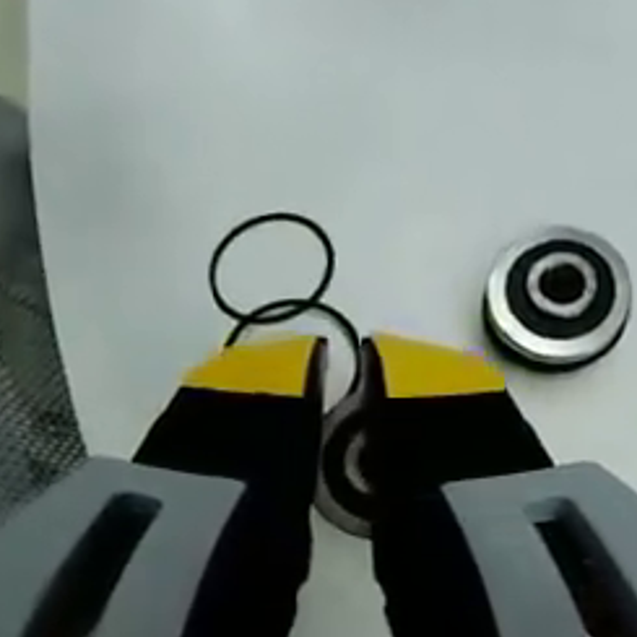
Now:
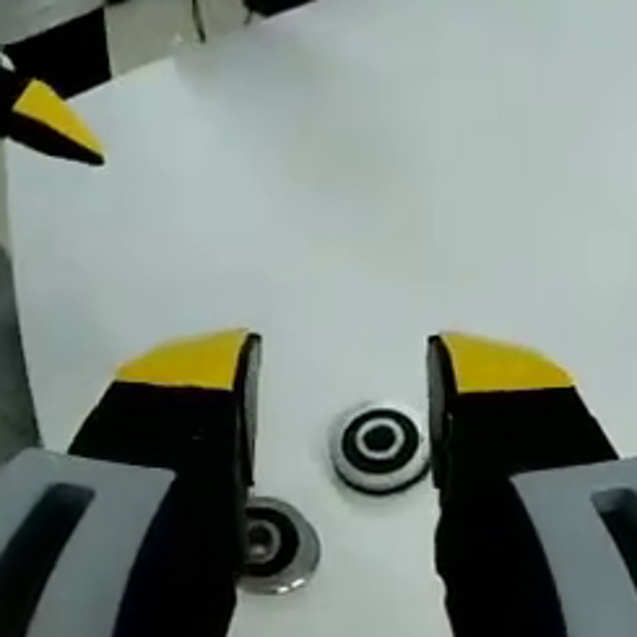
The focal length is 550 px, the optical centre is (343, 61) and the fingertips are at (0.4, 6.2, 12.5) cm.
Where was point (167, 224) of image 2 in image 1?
[215, 38]
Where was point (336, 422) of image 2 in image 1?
[487, 267]
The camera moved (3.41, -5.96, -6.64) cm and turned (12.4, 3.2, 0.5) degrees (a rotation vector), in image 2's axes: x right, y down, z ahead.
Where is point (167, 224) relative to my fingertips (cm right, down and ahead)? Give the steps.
In image 1: (215, 38)
Lens distortion: too large to triangulate
Estimated depth ≈ 34.9 cm
Right of the camera ≈ -12.0 cm
Down from the camera ≈ 11.1 cm
From the fingertips = (right, down, depth) - fingertips = (-12.0, 11.1, 34.9) - (0.4, 6.2, 12.5) = (-12.4, 4.9, 22.4) cm
Between the fingers? no
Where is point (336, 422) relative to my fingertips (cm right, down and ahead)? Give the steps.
In image 1: (487, 267)
Lens distortion: large, but it has little effect on this depth
Without the rotation = (487, 267) rotated by (-12.4, -3.2, -0.5) degrees = (471, 412)
Disparity in x = 471 - 336 = 135 px
Pixels from centre = 471 - 343 = 128 px
Depth = (focal length × move right - pixels from centre × move ahead) / disparity = (550 × 3.41 - 128 × (-6.64)) / 135 = (1875.5 - (-849.92)) / 135 = 2725.42 / 135 = 20.2 cm
Right of the camera ≈ -0.3 cm
Down from the camera ≈ 15.6 cm
From the fingertips = (right, down, depth) - fingertips = (-0.3, 15.6, 20.2) - (0.4, 6.2, 12.5) = (-0.7, 9.4, 7.7) cm
Between the fingers? no
